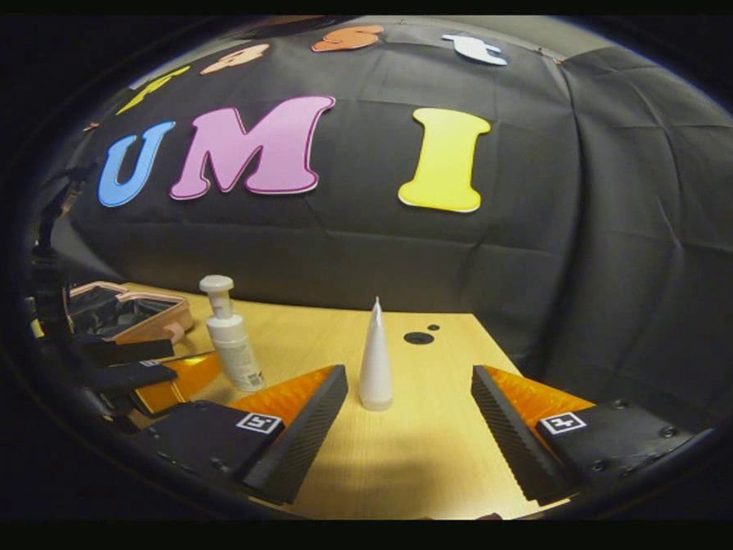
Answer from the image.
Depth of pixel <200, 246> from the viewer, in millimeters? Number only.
524
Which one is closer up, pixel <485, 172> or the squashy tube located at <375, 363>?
squashy tube located at <375, 363>
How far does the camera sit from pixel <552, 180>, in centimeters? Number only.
44.1
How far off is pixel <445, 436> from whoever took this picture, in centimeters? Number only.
20.6
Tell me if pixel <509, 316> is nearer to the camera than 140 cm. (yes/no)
yes
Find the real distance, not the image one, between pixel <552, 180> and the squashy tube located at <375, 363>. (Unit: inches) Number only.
24.1
